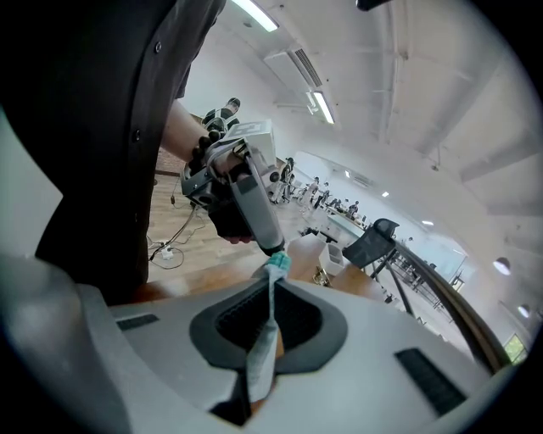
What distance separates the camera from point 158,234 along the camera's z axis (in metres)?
1.090

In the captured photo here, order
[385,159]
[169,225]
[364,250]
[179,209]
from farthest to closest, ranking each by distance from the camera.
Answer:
[385,159] > [179,209] > [169,225] > [364,250]

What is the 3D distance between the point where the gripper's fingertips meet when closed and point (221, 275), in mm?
257

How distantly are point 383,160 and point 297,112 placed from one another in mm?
3097

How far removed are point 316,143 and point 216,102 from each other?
338.6cm

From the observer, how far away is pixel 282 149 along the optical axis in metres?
4.098

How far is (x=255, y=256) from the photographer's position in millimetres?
434

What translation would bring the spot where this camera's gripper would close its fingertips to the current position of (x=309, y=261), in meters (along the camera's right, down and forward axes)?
(0.182, 0.169, 0.441)

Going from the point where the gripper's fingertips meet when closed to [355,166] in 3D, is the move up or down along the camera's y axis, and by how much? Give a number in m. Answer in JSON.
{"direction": "up", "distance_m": 1.500}

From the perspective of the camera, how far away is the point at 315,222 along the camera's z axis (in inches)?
167.12

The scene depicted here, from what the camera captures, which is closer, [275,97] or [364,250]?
[364,250]

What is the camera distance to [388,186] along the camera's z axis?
2.851 meters

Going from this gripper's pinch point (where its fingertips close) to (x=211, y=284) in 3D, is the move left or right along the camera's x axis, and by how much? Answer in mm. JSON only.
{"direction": "left", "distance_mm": 134}

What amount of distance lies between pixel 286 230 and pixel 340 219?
3.615 feet

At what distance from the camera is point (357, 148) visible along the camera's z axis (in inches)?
128.13

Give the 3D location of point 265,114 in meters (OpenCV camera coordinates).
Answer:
(-0.156, -2.731, 2.992)

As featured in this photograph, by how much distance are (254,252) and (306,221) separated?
2653 millimetres

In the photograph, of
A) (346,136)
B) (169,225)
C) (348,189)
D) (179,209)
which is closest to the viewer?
(169,225)

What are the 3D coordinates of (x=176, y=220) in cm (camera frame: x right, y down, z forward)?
(-119.9, 9.9, 141.3)

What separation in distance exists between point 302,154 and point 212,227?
433.6 cm

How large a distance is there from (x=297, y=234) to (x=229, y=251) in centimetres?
168.6

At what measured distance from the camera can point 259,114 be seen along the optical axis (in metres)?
2.907

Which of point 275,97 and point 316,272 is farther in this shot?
point 275,97

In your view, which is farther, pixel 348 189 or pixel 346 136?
pixel 348 189

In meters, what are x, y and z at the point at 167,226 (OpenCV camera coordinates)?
(-1.208, 0.161, 1.250)

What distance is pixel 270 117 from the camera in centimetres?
314.4

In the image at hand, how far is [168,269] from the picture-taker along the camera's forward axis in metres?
0.854
